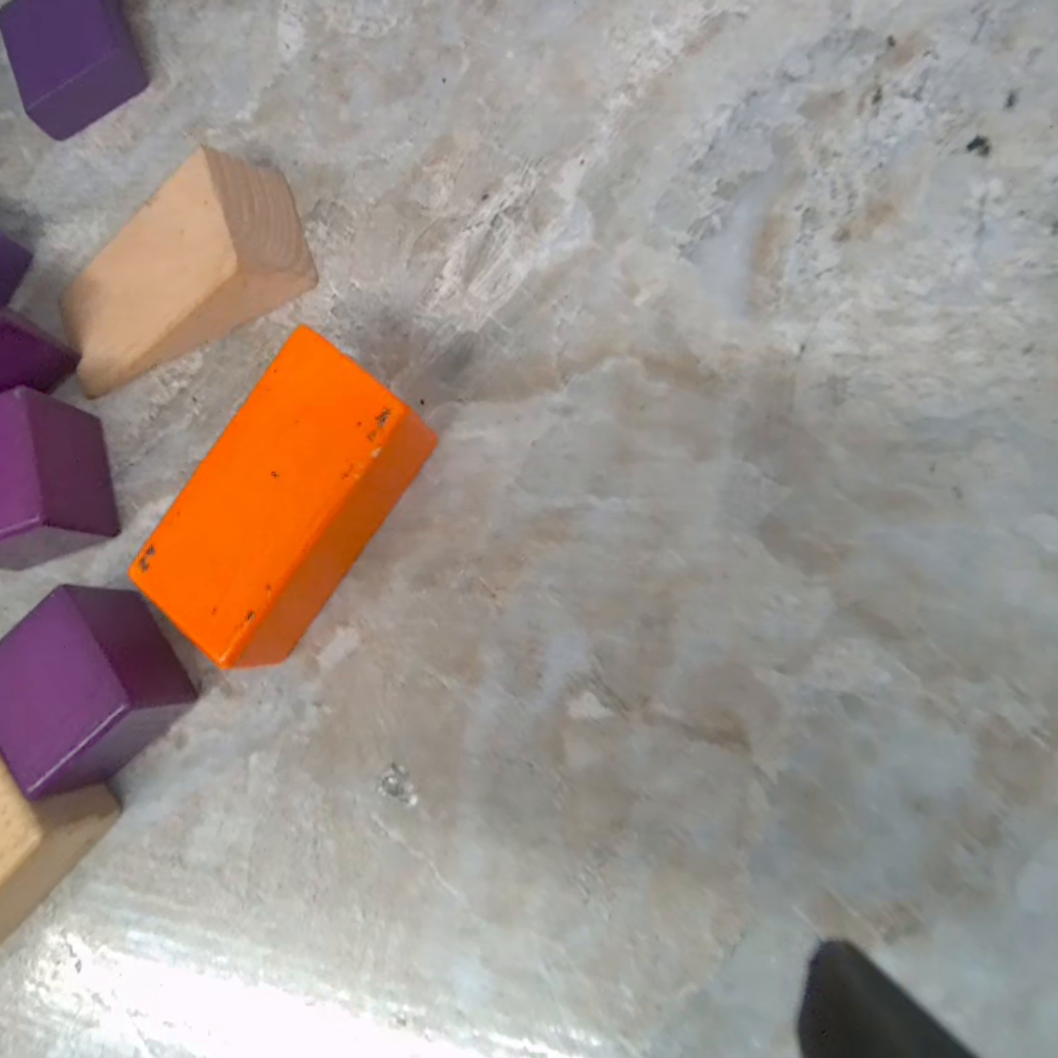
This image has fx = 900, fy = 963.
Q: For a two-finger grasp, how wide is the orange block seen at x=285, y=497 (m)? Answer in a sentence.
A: Measured across, the orange block seen at x=285, y=497 comes to 0.040 meters.
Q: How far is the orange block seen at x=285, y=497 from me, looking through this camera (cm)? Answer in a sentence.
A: The orange block seen at x=285, y=497 is at a depth of 19.5 centimeters.
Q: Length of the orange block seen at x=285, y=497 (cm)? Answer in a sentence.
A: The physical length of the orange block seen at x=285, y=497 comes to roughly 6.7 centimeters.
